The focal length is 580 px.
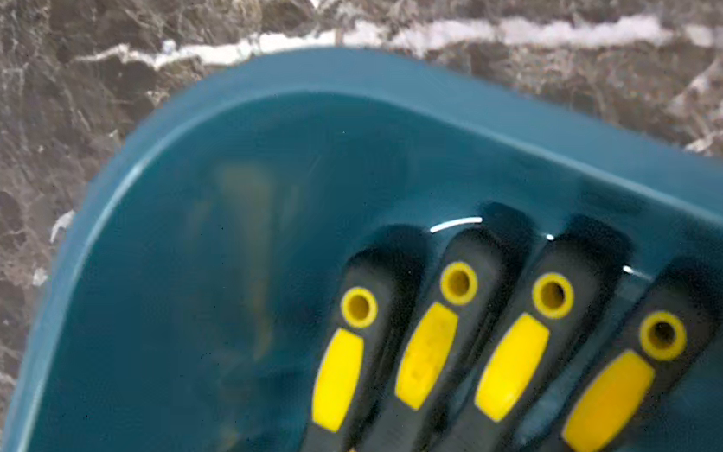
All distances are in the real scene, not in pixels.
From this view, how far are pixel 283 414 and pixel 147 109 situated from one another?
9.9 centimetres

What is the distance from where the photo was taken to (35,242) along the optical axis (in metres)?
0.218

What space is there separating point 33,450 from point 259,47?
0.348 feet

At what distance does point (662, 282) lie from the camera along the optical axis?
0.315ft

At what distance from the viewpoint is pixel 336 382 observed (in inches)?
4.87

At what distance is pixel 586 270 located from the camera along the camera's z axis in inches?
4.00

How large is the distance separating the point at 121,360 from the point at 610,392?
0.269 feet

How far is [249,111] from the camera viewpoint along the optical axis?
0.087 metres

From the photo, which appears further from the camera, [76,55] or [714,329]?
[76,55]

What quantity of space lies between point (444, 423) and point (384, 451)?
0.51 inches

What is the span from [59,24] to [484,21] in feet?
0.467

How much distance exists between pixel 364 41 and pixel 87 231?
84 millimetres

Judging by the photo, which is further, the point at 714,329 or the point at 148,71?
the point at 148,71

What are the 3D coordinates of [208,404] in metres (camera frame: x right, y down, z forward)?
(-0.027, 0.033, 0.125)

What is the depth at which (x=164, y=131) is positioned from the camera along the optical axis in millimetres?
90

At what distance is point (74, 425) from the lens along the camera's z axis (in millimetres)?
105

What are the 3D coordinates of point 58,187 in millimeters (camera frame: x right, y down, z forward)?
(-89, -11, 213)

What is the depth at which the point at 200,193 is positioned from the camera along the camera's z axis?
99 mm

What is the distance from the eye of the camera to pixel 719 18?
107 mm

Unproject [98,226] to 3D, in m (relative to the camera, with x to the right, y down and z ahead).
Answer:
(-0.034, 0.000, 0.093)
